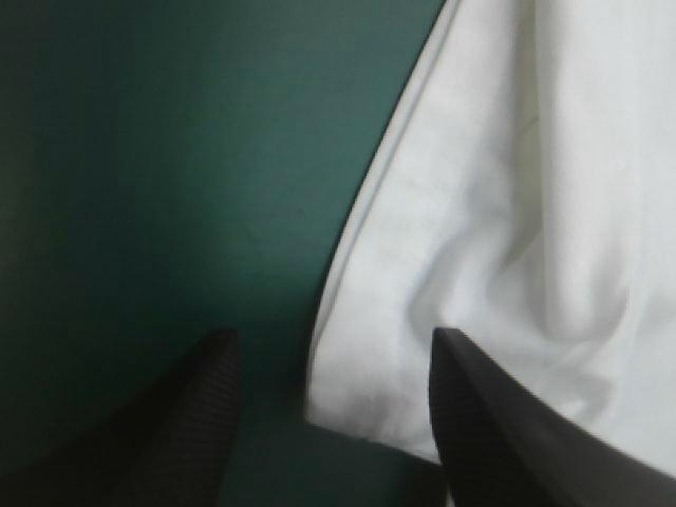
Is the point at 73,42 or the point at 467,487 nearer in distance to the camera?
the point at 467,487

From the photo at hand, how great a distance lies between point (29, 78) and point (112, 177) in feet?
0.10

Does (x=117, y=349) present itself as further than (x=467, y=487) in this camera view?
Yes

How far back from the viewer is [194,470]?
88 millimetres

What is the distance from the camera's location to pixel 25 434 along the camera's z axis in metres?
0.13

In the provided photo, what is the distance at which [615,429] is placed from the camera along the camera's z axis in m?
0.18

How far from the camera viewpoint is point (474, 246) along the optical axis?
15.4 centimetres

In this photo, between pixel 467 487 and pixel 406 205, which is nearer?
pixel 467 487

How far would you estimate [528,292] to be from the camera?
15.6cm

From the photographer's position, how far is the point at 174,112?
0.461ft

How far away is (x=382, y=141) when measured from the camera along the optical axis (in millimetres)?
152

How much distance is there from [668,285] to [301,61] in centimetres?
14.0

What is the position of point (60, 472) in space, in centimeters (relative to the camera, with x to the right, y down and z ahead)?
(-3.3, 3.0, 6.5)

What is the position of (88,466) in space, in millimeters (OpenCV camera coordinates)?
(-31, 30, 66)

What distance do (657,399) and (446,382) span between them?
12.2 cm

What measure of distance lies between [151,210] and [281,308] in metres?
0.04

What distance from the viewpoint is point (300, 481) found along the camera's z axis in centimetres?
14.9

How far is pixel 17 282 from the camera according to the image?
13.0cm

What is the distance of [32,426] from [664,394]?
197 millimetres

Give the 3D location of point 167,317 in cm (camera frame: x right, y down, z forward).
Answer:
(-4.4, 2.4, 13.9)

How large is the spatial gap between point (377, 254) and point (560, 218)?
0.05 m
